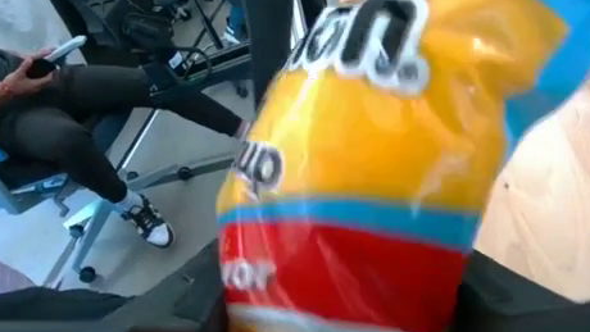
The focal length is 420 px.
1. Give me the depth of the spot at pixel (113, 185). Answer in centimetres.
~133.9 centimetres.
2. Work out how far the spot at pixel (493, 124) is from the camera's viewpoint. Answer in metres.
~0.066 metres.
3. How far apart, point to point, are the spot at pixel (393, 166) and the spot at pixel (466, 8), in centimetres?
~2.7 centimetres.
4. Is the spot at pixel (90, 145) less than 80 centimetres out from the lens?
No.
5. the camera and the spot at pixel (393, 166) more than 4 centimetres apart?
Yes.
